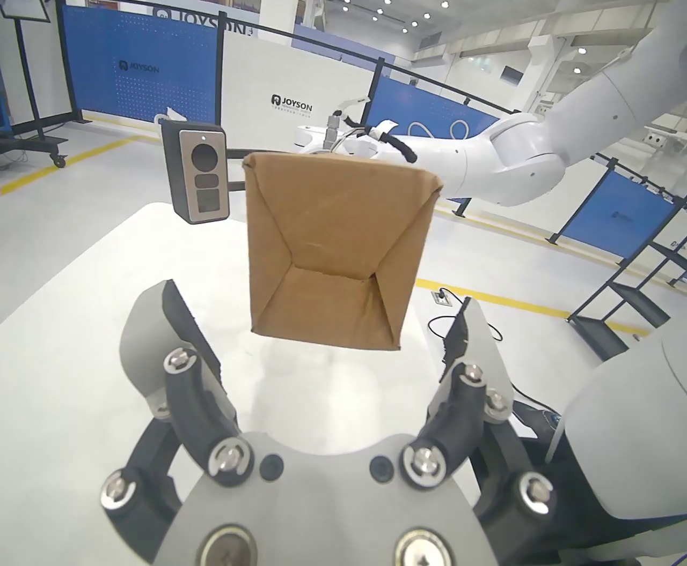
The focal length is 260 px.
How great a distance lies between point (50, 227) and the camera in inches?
49.52

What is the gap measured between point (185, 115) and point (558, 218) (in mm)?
4572

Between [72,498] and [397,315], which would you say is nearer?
[397,315]

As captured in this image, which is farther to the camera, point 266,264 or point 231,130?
point 231,130

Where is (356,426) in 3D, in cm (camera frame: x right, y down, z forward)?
(3.5, 17.0, 31.2)

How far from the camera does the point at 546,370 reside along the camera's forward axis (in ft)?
4.677

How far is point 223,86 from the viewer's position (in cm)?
235.7

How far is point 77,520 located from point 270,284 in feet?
0.874

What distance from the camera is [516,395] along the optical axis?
1.228 meters

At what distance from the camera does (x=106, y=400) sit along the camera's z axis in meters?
0.255

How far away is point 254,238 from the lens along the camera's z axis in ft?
0.359

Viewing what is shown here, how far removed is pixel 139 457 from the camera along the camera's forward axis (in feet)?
0.225

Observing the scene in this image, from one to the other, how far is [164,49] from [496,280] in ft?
11.760

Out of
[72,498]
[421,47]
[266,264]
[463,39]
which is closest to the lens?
[266,264]

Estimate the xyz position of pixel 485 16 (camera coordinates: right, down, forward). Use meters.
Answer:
(2.564, -4.422, 3.755)

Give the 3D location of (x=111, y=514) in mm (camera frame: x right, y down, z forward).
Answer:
(-52, 55, 55)

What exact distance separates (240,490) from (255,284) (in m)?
0.080

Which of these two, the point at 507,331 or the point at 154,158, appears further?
the point at 154,158

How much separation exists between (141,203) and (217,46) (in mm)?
1695

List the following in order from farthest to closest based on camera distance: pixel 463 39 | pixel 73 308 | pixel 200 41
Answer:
pixel 463 39 → pixel 200 41 → pixel 73 308

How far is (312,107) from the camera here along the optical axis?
2465 millimetres

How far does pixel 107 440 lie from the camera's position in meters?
0.229

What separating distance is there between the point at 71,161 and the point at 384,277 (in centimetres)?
285.3
